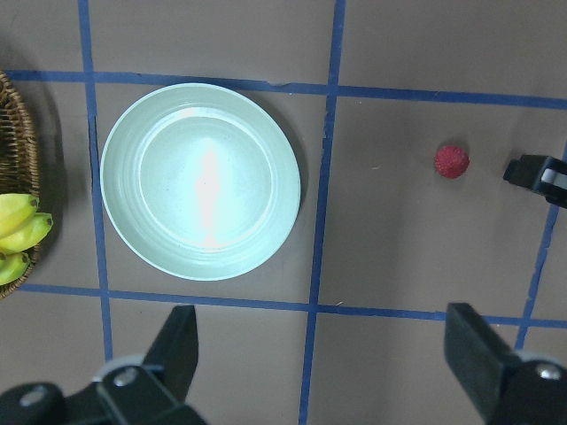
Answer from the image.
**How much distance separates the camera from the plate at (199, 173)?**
0.42 m

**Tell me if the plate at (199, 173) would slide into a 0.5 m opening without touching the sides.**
yes

